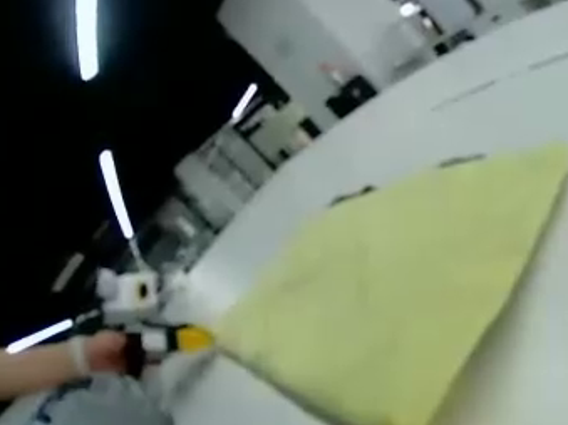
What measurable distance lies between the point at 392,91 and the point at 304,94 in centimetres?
225.8

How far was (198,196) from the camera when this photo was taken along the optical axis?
583.2 cm

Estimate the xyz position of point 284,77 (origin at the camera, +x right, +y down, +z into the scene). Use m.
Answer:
(-0.075, -1.321, 3.303)

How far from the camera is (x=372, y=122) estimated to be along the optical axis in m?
0.836

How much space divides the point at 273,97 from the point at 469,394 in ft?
12.136

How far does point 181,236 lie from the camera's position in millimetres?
5929

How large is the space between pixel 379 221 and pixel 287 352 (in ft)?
0.409

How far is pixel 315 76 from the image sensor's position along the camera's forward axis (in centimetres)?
303.3

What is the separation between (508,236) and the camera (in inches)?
5.53

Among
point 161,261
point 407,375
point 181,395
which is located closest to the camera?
point 407,375

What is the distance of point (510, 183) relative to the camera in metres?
0.176

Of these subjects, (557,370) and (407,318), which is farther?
(407,318)

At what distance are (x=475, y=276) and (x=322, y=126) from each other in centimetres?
338.3

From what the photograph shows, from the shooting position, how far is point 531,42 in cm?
44.6

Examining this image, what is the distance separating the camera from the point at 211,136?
5.962 metres

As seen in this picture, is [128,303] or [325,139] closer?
[128,303]

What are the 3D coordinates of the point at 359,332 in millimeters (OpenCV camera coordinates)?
(38, 63, 173)

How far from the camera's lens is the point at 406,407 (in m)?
0.109

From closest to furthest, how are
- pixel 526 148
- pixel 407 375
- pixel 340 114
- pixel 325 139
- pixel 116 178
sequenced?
pixel 407 375 < pixel 526 148 < pixel 325 139 < pixel 340 114 < pixel 116 178

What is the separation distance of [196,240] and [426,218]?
19.464ft

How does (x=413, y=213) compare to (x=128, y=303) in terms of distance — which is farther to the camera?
(x=128, y=303)

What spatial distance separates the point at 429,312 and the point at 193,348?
1.127 ft

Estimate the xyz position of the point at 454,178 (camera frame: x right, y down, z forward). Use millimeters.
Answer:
(122, -28, 233)
